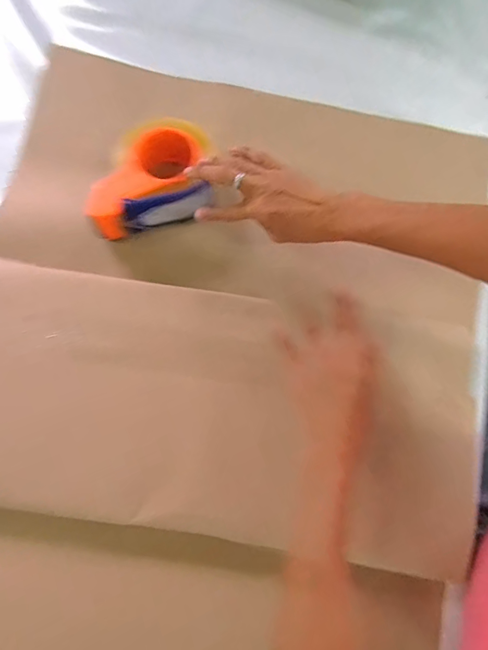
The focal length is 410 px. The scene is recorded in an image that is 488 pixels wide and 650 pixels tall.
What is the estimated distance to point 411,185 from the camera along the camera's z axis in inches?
22.53

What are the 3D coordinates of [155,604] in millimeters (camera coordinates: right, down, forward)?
(-101, 319, 472)

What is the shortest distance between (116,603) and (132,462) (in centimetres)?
16.8

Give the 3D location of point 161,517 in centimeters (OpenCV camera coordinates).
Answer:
(-8.6, 20.1, 43.2)

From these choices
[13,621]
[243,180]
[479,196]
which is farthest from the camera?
[479,196]

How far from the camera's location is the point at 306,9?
608 mm

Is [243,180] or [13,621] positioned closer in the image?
[243,180]

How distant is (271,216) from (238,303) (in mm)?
112

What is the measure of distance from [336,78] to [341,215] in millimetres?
361

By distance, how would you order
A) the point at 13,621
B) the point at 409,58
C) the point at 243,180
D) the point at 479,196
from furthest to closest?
the point at 409,58
the point at 479,196
the point at 13,621
the point at 243,180

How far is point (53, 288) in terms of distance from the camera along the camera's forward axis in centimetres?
49.6

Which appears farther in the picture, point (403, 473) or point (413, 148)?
point (413, 148)

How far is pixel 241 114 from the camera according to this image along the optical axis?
1.907 ft

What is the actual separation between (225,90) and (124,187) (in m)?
0.214

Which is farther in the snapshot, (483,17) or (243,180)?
(483,17)

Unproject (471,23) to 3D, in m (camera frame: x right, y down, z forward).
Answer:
(0.329, -0.436, 0.599)

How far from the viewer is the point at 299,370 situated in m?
0.419

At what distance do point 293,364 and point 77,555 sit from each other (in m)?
0.325

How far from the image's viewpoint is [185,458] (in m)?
0.444

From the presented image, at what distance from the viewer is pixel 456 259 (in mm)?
356

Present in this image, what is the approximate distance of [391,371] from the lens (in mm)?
407

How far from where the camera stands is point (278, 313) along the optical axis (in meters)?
0.449

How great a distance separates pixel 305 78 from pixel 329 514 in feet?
1.998
